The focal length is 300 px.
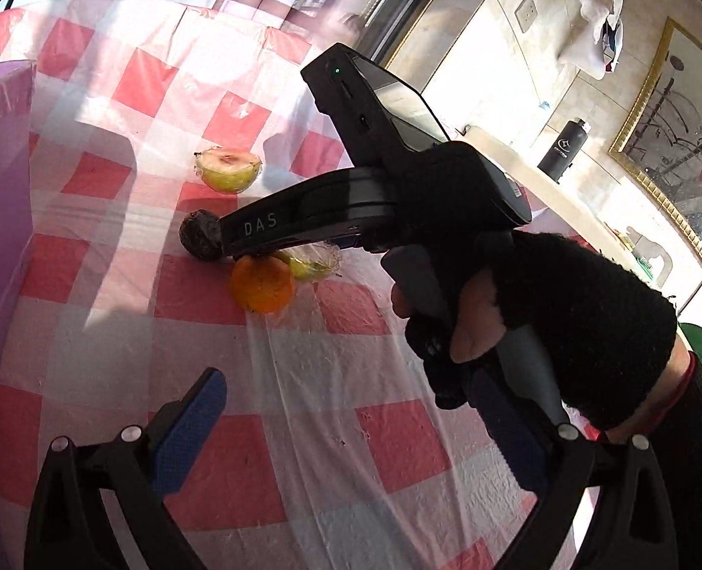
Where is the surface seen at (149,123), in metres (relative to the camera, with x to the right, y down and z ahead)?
(-0.191, -0.154, 0.208)

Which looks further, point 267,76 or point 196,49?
point 267,76

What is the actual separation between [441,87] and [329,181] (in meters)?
0.523

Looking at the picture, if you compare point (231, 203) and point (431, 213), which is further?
point (231, 203)

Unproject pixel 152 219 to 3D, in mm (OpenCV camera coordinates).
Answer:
(-151, -50, 190)

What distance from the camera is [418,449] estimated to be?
164 mm

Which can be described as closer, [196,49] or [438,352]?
[438,352]

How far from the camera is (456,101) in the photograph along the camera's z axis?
0.517 meters

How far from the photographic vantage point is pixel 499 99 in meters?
0.593

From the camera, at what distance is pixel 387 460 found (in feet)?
0.488

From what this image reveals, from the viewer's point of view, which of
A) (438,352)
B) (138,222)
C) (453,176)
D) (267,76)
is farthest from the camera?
(267,76)

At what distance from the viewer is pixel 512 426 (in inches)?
2.90

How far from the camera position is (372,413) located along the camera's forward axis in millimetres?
170

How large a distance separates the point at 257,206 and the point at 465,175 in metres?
0.089

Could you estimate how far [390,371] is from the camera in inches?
8.03

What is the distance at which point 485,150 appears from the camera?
22.91 inches

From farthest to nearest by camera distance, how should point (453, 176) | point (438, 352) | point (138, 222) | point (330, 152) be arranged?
point (330, 152) → point (138, 222) → point (438, 352) → point (453, 176)

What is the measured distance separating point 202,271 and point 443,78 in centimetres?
53.0

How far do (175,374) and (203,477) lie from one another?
0.053 m

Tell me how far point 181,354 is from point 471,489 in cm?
19.6

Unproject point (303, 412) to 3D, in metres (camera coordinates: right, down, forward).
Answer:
(-0.025, 0.068, 0.149)

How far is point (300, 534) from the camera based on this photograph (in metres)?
0.097

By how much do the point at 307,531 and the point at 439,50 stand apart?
25.27 inches
